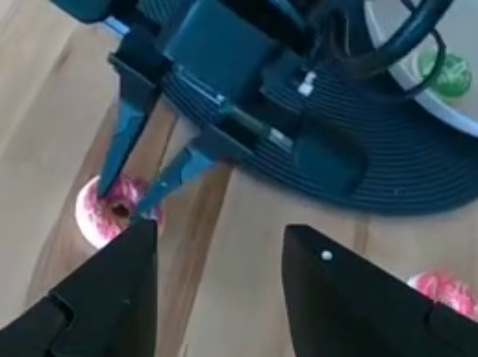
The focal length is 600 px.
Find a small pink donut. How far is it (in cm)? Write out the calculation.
Position in the image: (102, 211)
Opposite edges: (82, 230), (134, 178)
Apparent size = sqrt((134 - 82)^2 + (230 - 178)^2) = 74 px
Actual size: about 4.3 cm
Distance from the camera = focal length * actual size / apparent size = 600 * 4.3 / 74 = 34.9 cm
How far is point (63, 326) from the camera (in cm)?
6.7
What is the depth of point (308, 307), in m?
0.092
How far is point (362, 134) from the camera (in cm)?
43.8
